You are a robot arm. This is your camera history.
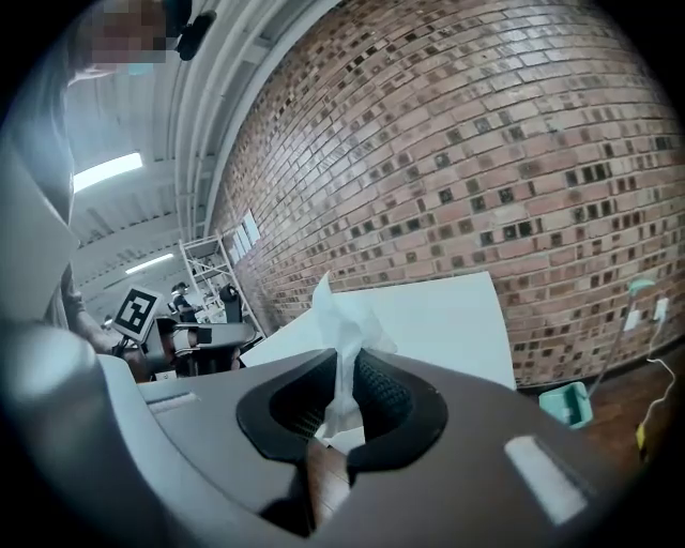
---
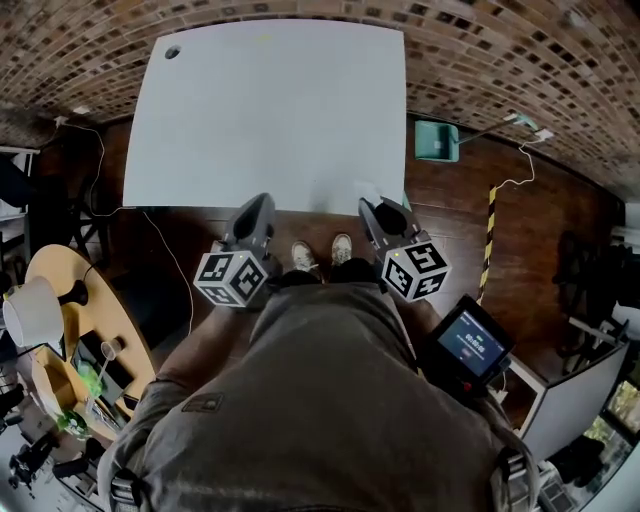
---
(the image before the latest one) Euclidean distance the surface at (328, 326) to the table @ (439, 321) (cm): 36.9
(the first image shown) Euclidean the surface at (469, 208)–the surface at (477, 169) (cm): 13.1
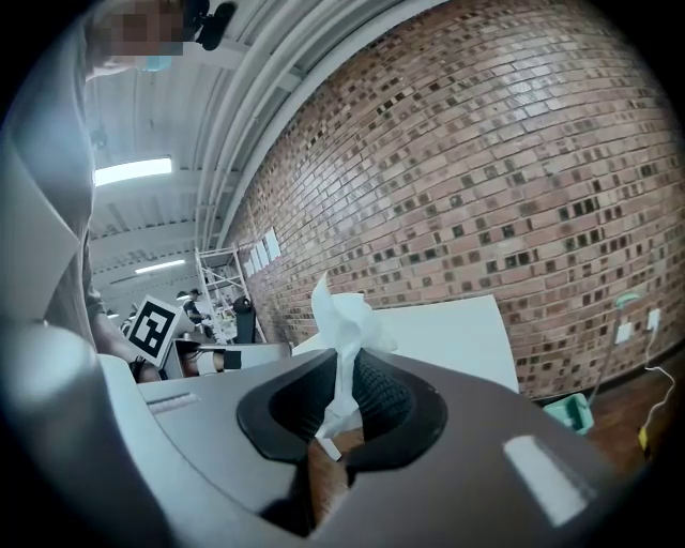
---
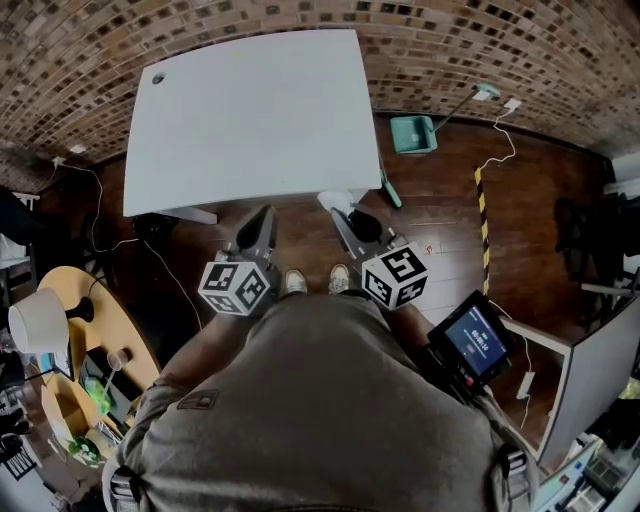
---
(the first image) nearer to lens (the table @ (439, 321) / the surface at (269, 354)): table @ (439, 321)
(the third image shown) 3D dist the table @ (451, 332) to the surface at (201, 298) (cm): 351.3
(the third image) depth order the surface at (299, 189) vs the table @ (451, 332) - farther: surface at (299, 189)
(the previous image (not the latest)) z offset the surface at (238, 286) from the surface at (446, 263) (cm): 183.4
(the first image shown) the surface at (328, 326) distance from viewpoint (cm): 11.0
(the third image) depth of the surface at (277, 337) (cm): 201.3
